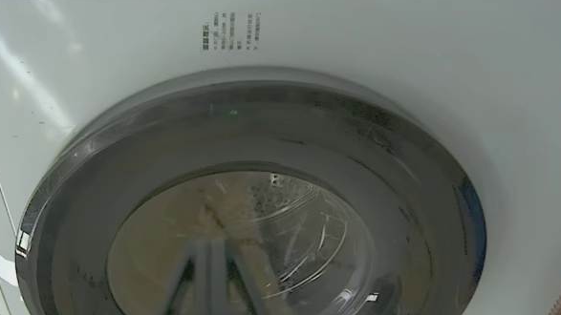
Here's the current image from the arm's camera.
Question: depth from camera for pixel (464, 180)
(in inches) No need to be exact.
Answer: 18 inches

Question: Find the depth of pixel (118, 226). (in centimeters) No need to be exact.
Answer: 45 centimeters

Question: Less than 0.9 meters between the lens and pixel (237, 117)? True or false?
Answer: true

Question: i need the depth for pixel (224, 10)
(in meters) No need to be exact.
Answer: 0.39 meters

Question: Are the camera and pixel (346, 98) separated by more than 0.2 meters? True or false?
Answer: true

